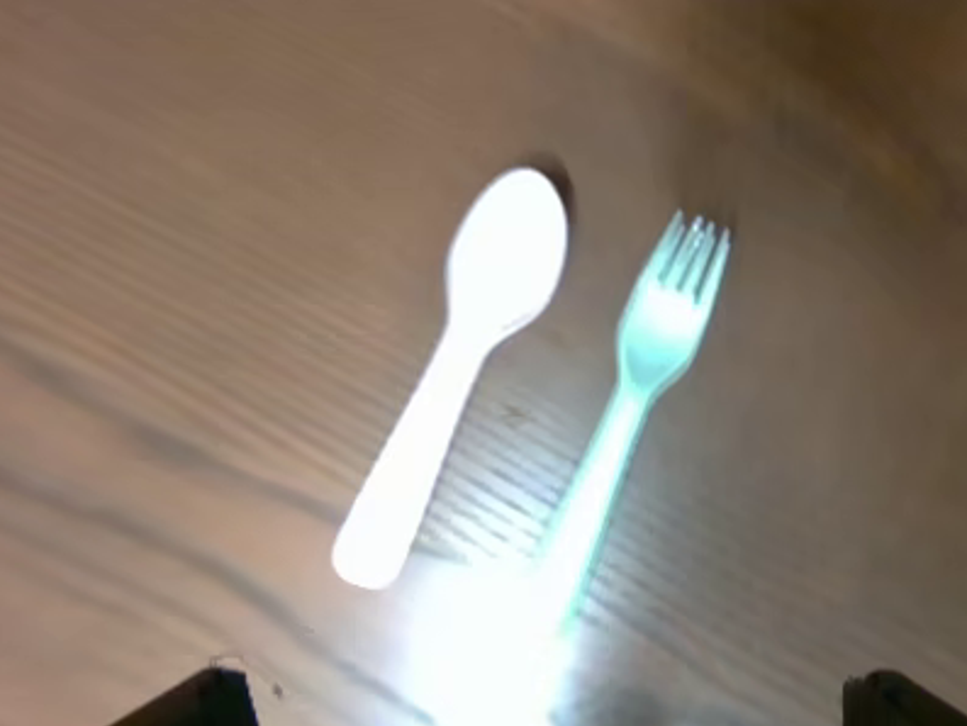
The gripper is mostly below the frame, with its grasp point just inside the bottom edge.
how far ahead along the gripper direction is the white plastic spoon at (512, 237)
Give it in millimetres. Around 195 millimetres forward.
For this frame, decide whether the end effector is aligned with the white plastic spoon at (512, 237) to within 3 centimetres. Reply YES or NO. YES.
